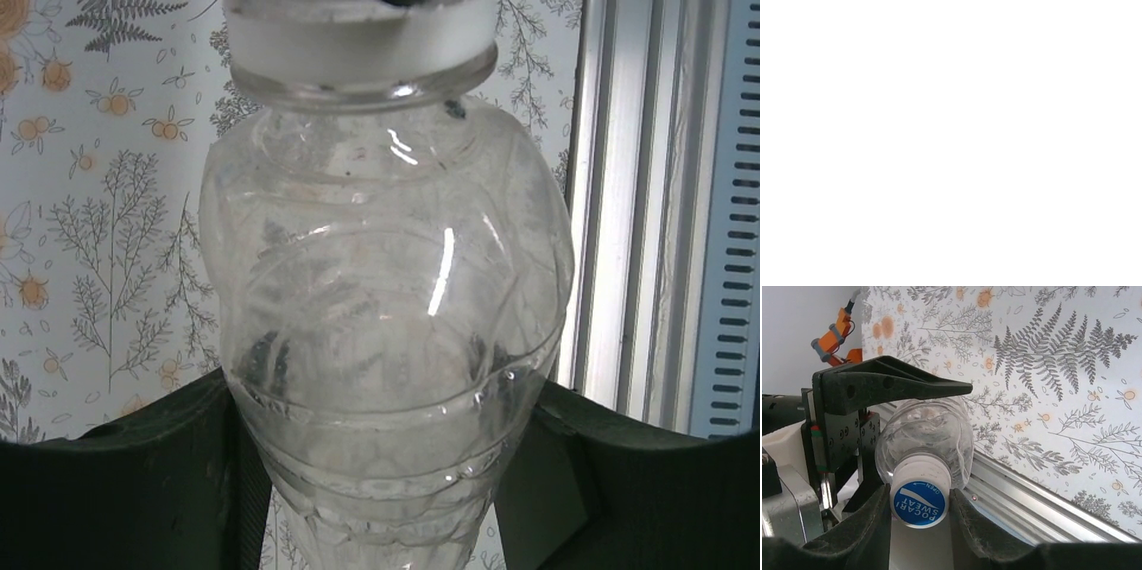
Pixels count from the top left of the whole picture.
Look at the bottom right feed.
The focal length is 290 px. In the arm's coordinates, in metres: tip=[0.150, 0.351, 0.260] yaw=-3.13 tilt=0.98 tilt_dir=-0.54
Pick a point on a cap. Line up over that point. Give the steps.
Cap: at (920, 500)
Spot straight below the gripper: (1114, 414)
Offset right in the image ≈ 0.010 m (measured in the arm's xy plane; from this camera angle, the point appears left of the landing spot)
Offset up in the image ≈ 0.003 m
Image right, in the arm's axes = (cos(yaw), sin(yaw)) = (cos(-3.13), sin(-3.13)) = (-1.000, -0.012)
Image up, in the arm's axes = (-sin(yaw), cos(yaw)) = (0.012, -1.000)
Move = offset right × image right + offset up × image up = 0.010 × (-1.000, -0.012) + 0.003 × (0.012, -1.000) = (-0.010, -0.003) m
Target = tip + move = (0.150, 0.351) + (-0.010, -0.003) = (0.140, 0.348) m
Distance to move = √((-0.010)² + (-0.003)²) = 0.010 m
Lined up already (within 0.02 m)? 0.010 < 0.02, so yes
